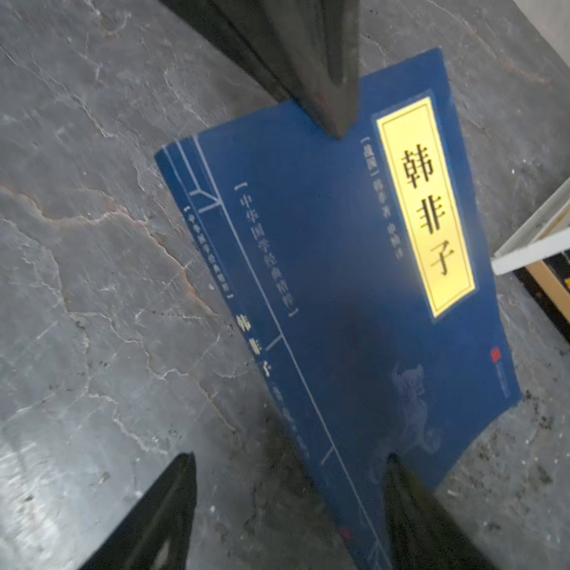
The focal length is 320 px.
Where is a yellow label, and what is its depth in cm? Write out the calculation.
Position in the image: (410, 135)
Endpoints: (402, 108), (455, 302)
Span in the image = √((455 - 402)² + (302 - 108)²) = 201 px
Real span ≈ 9.1 cm
Depth = focal length × real span / span in the image = 320 × 9.1 / 201 = 14.5 cm
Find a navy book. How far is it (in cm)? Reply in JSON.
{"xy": [337, 228], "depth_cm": 12.9}
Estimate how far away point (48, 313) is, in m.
0.16
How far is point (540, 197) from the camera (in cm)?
30.1
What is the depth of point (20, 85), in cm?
19.2
